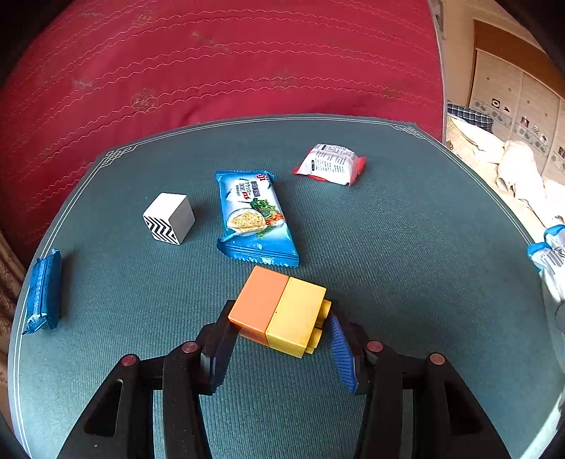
The distance between the lens and the white cube at [168, 218] is 14.7 cm.
Going straight from pixel [212, 179] to the blue cracker pack at [253, 219] covers 11.1 cm.
The camera's distance to the orange-and-yellow block at [280, 311] comes out to 9.8 cm.
Comparing the red-and-white pouch at [332, 162] and the green mat at [405, 247], the more distant object is the red-and-white pouch.
The distance between the lens and the blue cracker pack at [253, 219] is 15.8 cm.
The distance from the camera to pixel [192, 130] is 35.1 cm.
